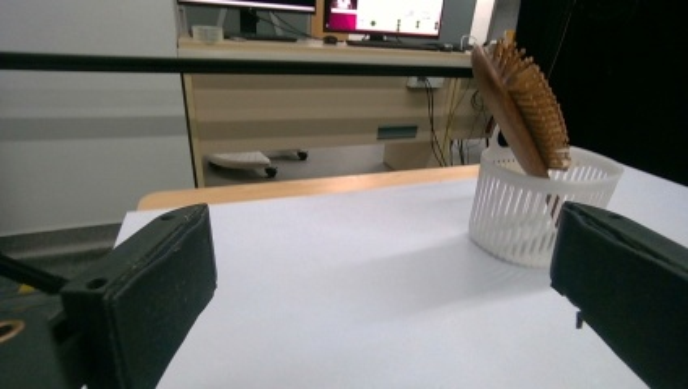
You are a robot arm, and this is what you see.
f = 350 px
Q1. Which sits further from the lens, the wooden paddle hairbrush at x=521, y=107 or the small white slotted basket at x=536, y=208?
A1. the small white slotted basket

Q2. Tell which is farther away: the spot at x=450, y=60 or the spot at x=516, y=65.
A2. the spot at x=450, y=60

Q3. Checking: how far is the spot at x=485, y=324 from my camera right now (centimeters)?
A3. 26.7 centimetres

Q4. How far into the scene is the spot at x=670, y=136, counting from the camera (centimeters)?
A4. 119.3 centimetres

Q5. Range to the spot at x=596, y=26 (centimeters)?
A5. 132.2 centimetres

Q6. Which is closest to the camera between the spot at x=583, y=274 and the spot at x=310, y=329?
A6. the spot at x=583, y=274

